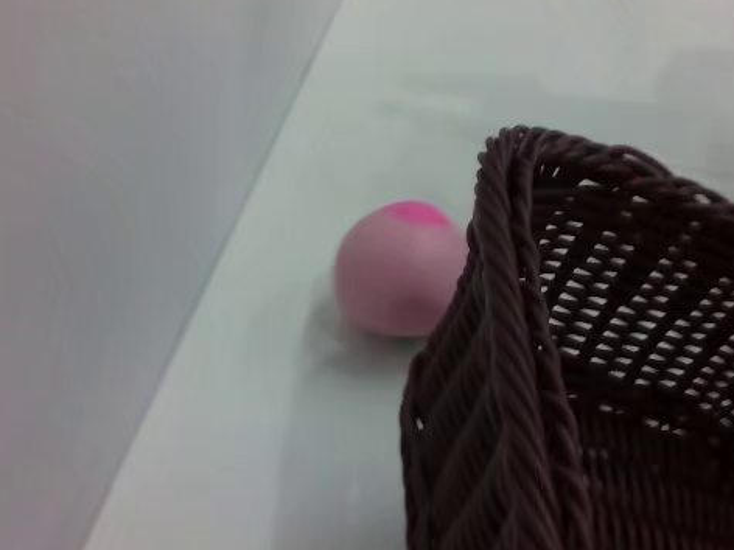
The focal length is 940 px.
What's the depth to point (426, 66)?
Around 62.3 cm.
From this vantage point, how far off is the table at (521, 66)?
Estimated at 62.5 cm.
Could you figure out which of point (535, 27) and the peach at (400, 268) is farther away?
Point (535, 27) lies farther out.
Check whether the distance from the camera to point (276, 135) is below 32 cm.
no
